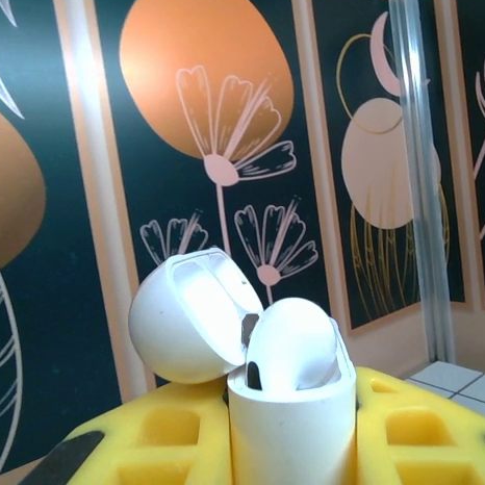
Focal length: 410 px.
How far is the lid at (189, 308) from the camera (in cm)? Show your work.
Actual size ≈ 2.2 cm
Edge pixels: (165, 261), (223, 376)
Size in pixels = √((223 - 165)² + (376 - 261)²) = 129 px
Depth = focal length · actual size / size in pixels = 410 · 2.2 / 129 = 7.0 cm
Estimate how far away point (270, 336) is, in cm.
6.9
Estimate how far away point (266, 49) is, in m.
0.631
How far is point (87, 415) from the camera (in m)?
0.473
